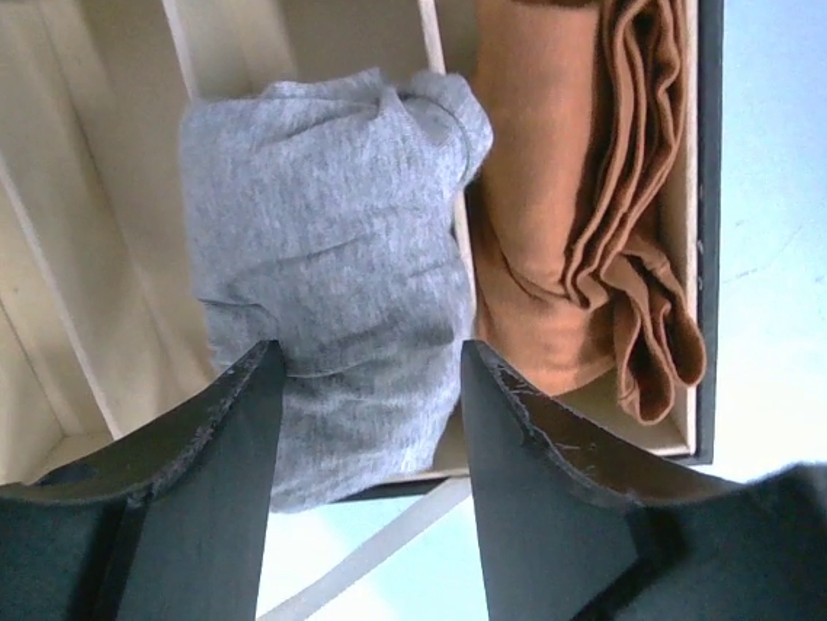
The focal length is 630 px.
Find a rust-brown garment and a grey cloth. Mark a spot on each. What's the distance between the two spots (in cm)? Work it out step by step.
Rust-brown garment: pixel (580, 71), depth ≈ 13.8 cm
Grey cloth: pixel (329, 166), depth ≈ 12.8 cm
Difference in the image plane ≈ 6.0 cm
Depth difference = 13.8 - 12.8 = 1.0 cm
Total distance = √(difference in the image plane² + depth difference²) = √(6.0² + 1.0²) = 6.1 cm
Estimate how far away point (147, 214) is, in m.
0.214
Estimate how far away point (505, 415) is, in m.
0.097
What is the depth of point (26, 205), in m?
0.168
